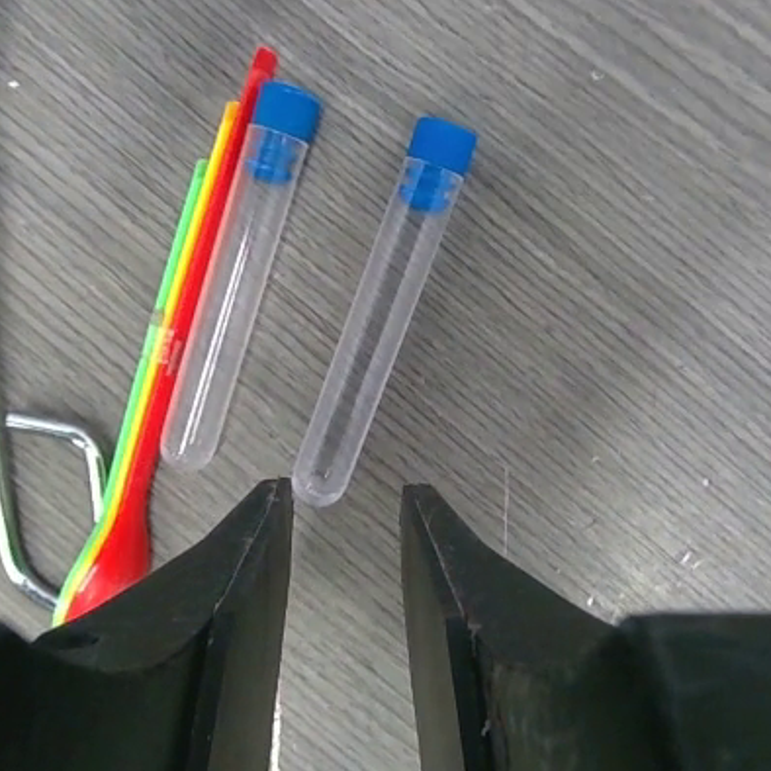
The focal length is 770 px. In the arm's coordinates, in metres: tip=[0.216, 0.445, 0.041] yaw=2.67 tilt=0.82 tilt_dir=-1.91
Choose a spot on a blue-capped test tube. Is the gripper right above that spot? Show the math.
Blue-capped test tube: at (441, 145)
Where the gripper would land: (361, 480)
Gap right in the image ~ 0.019 m
Gap up in the image ~ 0.069 m
Image right, in the arm's axes = (cos(yaw), sin(yaw)) = (cos(2.67), sin(2.67)) = (-0.891, 0.454)
Image up, in the arm's axes = (-sin(yaw), cos(yaw)) = (-0.454, -0.891)
Move = gap right * image right + gap up * image up = 0.019 * (-0.891, 0.454) + 0.069 * (-0.454, -0.891) = (-0.048, -0.053) m
Target = tip + move = (0.216, 0.445) + (-0.048, -0.053) = (0.168, 0.392) m
Distance to move = sqrt((-0.048)**2 + (-0.053)**2) = 0.072 m
Lined up (within 0.02 m)? 0.072 >= 0.02, so no
